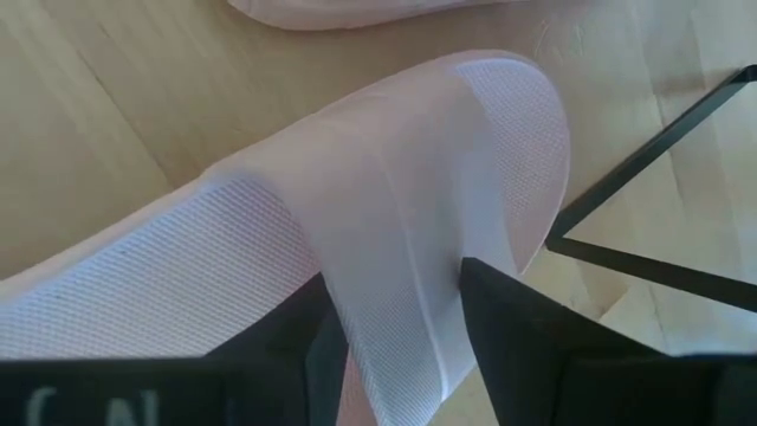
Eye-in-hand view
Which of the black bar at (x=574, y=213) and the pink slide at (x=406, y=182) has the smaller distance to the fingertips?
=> The pink slide.
